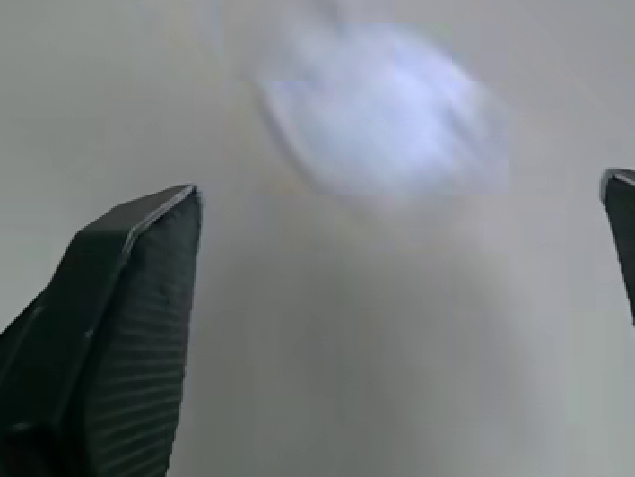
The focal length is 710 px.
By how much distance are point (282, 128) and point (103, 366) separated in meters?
0.139

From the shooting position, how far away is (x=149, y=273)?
3.07 inches

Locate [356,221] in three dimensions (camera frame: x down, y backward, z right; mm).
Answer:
(-5, -190, 10)

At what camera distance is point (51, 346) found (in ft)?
0.213

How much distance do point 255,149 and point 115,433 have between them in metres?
0.129

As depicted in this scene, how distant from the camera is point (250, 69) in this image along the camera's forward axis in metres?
0.203

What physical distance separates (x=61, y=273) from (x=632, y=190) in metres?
0.071

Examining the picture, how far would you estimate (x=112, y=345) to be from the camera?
66 millimetres

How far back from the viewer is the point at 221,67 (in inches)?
7.84

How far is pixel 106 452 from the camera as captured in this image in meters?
0.066

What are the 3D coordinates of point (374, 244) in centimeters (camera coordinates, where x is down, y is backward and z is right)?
(0.1, -18.8, 1.5)

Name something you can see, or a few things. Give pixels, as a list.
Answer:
- crumpled white tissue [381,115]

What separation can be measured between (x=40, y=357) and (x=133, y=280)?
0.040ft

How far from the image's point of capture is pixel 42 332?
0.066m

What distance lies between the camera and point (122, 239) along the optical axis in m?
0.075
